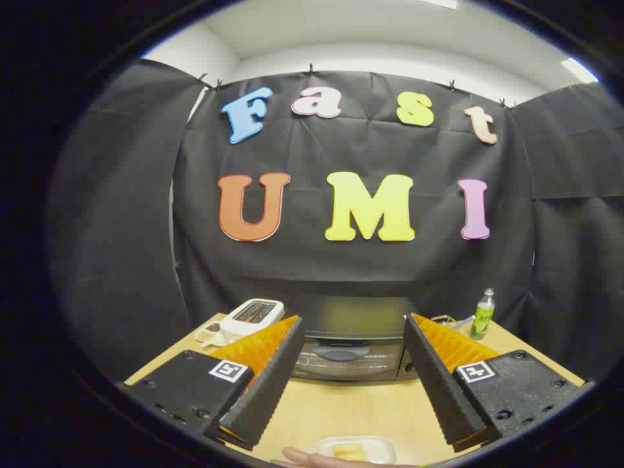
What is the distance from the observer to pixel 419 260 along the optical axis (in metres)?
0.71

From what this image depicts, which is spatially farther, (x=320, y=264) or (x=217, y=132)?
(x=217, y=132)

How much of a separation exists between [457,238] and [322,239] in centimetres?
53.3

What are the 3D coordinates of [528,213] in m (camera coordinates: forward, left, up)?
(0.623, -1.029, 0.137)

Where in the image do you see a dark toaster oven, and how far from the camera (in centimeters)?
(352, 338), 33.4 centimeters

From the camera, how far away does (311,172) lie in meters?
0.84

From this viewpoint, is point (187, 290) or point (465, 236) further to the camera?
point (187, 290)

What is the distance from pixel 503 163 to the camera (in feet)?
2.18

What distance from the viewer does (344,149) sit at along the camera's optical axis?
833 millimetres

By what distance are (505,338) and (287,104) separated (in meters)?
1.45

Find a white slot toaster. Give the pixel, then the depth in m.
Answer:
[253,315], 0.495 m

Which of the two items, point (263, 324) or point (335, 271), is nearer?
point (263, 324)

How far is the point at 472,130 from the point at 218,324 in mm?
1468

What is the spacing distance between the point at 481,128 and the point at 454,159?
13.17 inches

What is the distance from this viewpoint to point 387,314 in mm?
418

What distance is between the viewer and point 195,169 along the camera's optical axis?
2.806 ft

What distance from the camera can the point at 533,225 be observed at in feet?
2.00

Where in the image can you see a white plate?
[385, 446]

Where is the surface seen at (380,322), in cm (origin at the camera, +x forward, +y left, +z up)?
(38.6, -13.4, -21.0)

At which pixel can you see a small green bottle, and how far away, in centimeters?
[483,315], 42.3 centimeters

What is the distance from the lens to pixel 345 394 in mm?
338

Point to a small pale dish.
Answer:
[208, 333]
